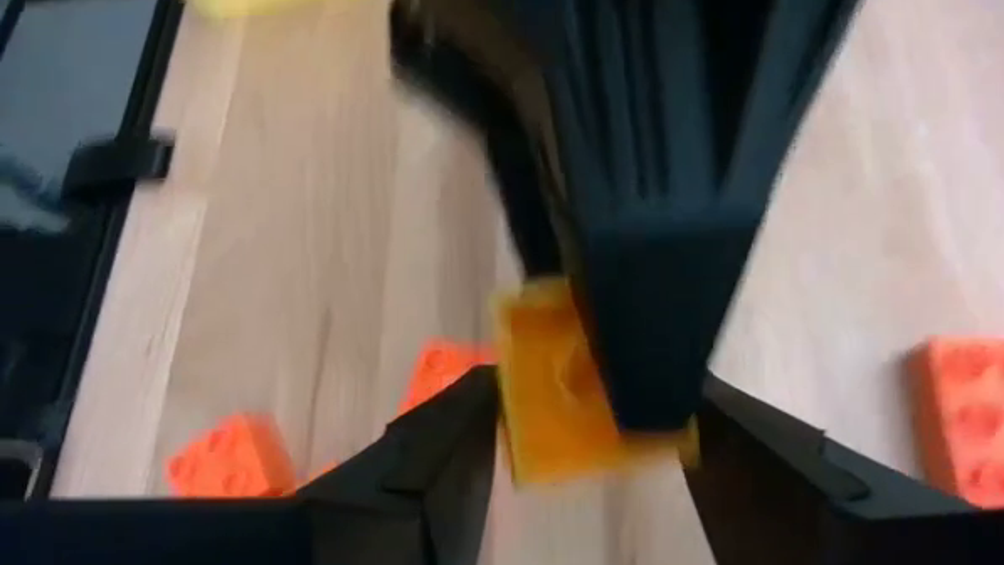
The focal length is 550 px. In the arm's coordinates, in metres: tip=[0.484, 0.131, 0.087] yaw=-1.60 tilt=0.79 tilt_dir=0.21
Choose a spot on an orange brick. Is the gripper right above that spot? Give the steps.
Orange brick: pixel (232, 464)
Where the gripper would land: (592, 383)
Offset right in the image ~ -0.135 m
Offset up in the image ~ -0.009 m
Image right, in the arm's axes = (cos(yaw), sin(yaw)) = (cos(-1.60), sin(-1.60)) = (-0.029, -1.000)
Image up, in the arm's axes = (-sin(yaw), cos(yaw)) = (1.000, -0.029)
Move = offset right * image right + offset up * image up = -0.135 * (-0.029, -1.000) + (-0.009) * (1.000, -0.029) = (-0.005, 0.135) m
Target = tip + move = (0.484, 0.131) + (-0.005, 0.135) = (0.479, 0.266) m
Length of the move = sqrt((-0.005)**2 + 0.135**2) = 0.135 m
Lined up (within 0.02 m)? 0.135 >= 0.02, so no
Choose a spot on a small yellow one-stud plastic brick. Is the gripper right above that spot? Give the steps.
Small yellow one-stud plastic brick: pixel (569, 444)
Where the gripper would land: (592, 383)
Offset right in the image ~ -0.003 m
Offset up in the image ~ -0.014 m
Image right, in the arm's axes = (cos(yaw), sin(yaw)) = (cos(-1.60), sin(-1.60)) = (-0.029, -1.000)
Image up, in the arm's axes = (-sin(yaw), cos(yaw)) = (1.000, -0.029)
Move = offset right * image right + offset up * image up = -0.003 * (-0.029, -1.000) + (-0.014) * (1.000, -0.029) = (-0.014, 0.003) m
Target = tip + move = (0.484, 0.131) + (-0.014, 0.003) = (0.470, 0.134) m
Length of the move = sqrt((-0.014)**2 + 0.003**2) = 0.014 m
Lined up (within 0.02 m)? 0.014 < 0.02, so yes
